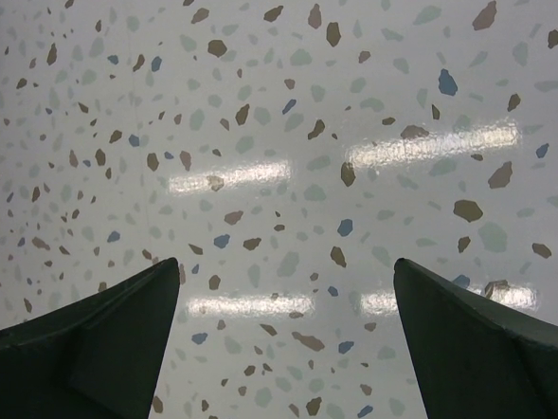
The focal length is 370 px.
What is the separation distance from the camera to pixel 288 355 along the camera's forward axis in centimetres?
33.9

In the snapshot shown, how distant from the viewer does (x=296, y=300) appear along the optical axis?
33.5cm

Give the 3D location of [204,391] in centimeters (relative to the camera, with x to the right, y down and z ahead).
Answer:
(-7.6, 18.4, 37.3)

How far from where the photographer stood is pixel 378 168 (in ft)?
1.004

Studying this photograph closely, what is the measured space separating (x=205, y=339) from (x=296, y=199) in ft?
0.556

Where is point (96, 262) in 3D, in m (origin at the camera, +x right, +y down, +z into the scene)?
(-0.205, 0.059, 0.420)

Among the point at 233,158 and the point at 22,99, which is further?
the point at 22,99

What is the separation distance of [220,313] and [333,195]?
16.0 cm

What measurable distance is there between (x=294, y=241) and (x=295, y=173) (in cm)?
6.0

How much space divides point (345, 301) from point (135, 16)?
0.355 metres

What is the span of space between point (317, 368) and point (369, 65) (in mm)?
264

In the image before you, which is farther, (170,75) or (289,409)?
(170,75)

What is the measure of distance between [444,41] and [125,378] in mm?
307

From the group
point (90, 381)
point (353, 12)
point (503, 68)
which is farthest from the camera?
point (353, 12)

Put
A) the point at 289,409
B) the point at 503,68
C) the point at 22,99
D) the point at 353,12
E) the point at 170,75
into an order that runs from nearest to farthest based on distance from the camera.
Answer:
the point at 503,68 < the point at 353,12 < the point at 289,409 < the point at 170,75 < the point at 22,99

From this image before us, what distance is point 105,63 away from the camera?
1.337ft

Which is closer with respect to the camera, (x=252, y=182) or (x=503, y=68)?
(x=503, y=68)

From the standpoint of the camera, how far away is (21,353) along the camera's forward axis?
6.1 centimetres

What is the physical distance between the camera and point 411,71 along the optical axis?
295 millimetres

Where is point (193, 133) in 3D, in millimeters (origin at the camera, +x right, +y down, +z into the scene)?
(-83, -75, 369)

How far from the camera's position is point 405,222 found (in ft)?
0.981

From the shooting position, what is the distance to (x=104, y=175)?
413 millimetres

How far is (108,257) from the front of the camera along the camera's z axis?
413mm
